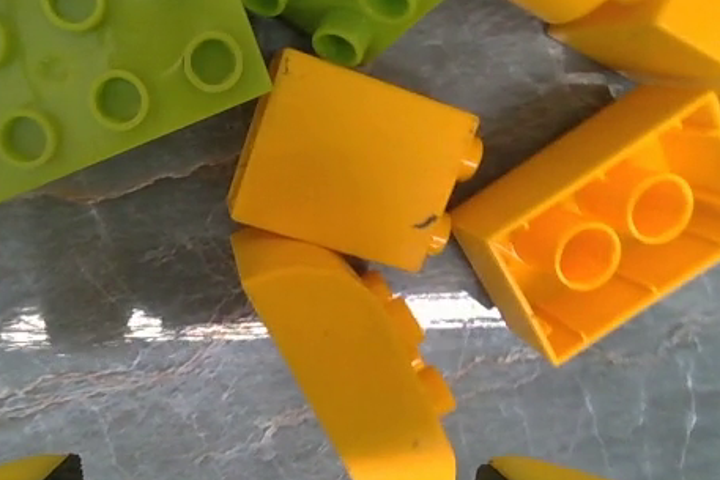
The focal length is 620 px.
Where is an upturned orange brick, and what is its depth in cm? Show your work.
Pixel: (610, 240)
Edges: (564, 135), (666, 294)
Apparent size = √((666 - 564)² + (294 - 135)²) = 189 px
Physical size ≈ 3.6 cm
Distance = focal length × physical size / apparent size = 620 × 3.6 / 189 = 11.8 cm
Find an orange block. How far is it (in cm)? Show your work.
Pixel: (360, 161)
Edges: (249, 130), (448, 201)
Apparent size = √((448 - 249)² + (201 - 130)²) = 211 px
Physical size ≈ 3.9 cm
Distance = focal length × physical size / apparent size = 620 × 3.9 / 211 = 11.5 cm
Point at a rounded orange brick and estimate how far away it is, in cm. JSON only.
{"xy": [350, 381], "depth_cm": 10.6}
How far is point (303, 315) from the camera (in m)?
0.10
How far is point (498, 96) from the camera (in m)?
0.13
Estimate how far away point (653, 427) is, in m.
0.16
